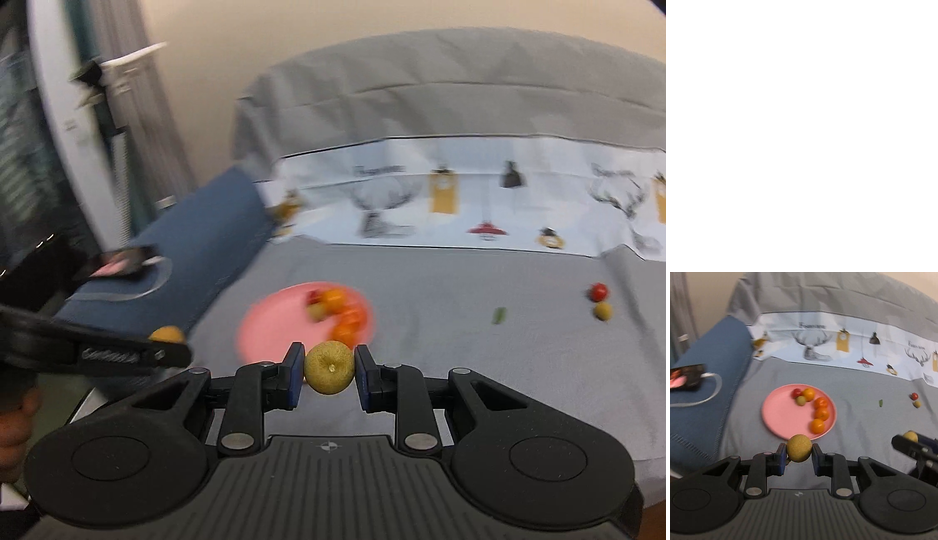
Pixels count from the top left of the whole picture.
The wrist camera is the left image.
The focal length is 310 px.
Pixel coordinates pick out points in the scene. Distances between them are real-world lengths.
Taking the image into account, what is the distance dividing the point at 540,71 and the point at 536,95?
2.73 inches

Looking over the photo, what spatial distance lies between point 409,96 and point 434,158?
0.519ft

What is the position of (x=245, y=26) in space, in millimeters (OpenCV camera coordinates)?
(-269, -798, 717)

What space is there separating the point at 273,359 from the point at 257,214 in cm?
38.9

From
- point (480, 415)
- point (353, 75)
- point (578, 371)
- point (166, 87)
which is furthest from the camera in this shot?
point (166, 87)

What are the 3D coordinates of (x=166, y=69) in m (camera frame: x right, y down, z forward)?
(-0.625, -0.797, 0.865)

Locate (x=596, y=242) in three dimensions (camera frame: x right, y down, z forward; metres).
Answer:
(0.534, -0.072, 0.451)

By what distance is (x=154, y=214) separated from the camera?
91.0 cm

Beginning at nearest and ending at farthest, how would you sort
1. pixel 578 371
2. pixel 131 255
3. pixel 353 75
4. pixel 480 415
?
pixel 480 415
pixel 578 371
pixel 131 255
pixel 353 75

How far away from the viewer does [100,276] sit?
1.311 ft

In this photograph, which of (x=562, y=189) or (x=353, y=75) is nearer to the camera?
(x=562, y=189)

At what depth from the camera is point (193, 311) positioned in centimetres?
49.1

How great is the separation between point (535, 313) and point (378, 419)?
0.279m

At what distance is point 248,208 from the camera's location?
670 mm

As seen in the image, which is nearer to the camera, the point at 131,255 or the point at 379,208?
the point at 131,255

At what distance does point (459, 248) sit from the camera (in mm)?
558

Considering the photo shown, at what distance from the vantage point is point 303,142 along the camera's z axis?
2.364 ft

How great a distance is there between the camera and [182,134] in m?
1.031

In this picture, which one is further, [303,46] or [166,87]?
[166,87]

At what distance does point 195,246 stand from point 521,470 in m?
0.560

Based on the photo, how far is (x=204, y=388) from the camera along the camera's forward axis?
84 millimetres

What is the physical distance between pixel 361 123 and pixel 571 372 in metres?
0.658

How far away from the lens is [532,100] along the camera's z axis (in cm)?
51.8
